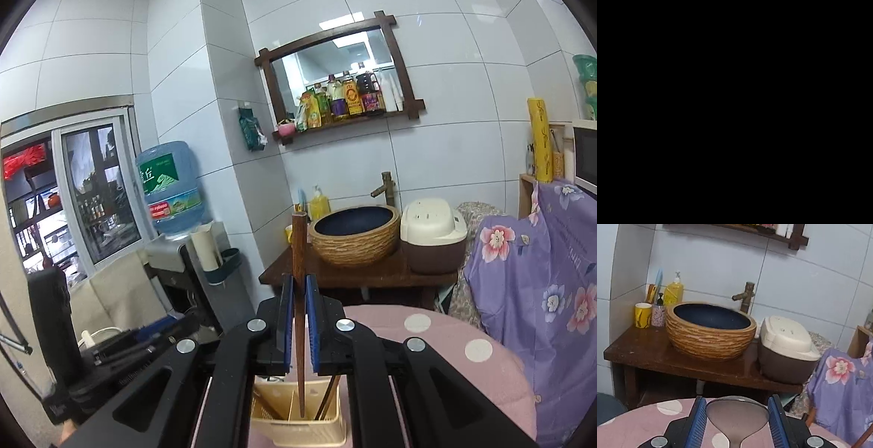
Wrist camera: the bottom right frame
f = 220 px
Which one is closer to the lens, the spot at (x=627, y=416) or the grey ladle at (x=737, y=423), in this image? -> the grey ladle at (x=737, y=423)
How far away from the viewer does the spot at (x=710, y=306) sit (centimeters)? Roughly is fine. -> 105 centimeters
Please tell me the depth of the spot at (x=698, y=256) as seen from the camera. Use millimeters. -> 1047 millimeters
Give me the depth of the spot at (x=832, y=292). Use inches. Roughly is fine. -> 45 inches
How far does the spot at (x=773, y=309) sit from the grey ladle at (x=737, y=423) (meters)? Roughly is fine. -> 1.09 meters
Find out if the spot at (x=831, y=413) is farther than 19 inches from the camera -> yes
